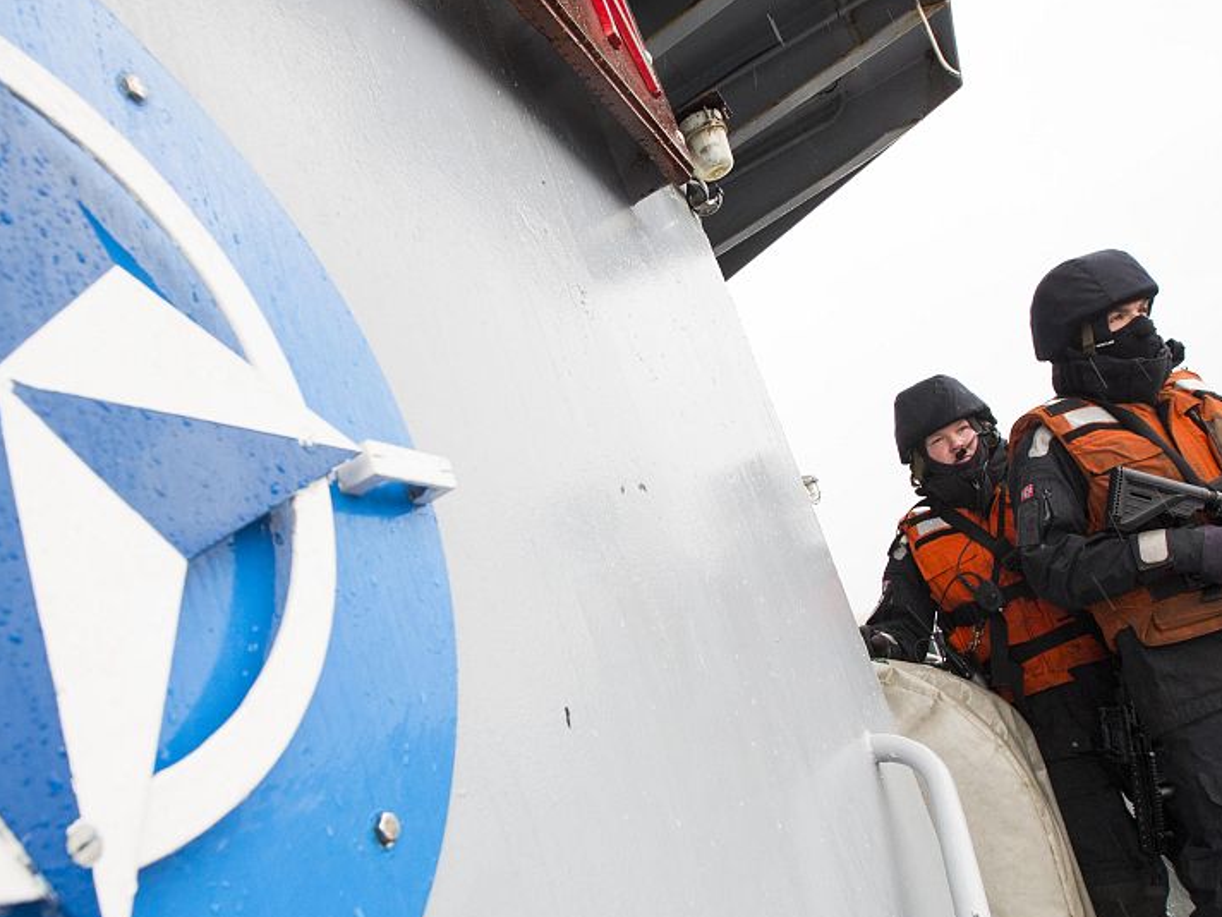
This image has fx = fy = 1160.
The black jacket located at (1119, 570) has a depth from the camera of 236 cm.
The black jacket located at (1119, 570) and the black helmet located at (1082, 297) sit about 62 cm from each other.
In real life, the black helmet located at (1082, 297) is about 27 cm long.
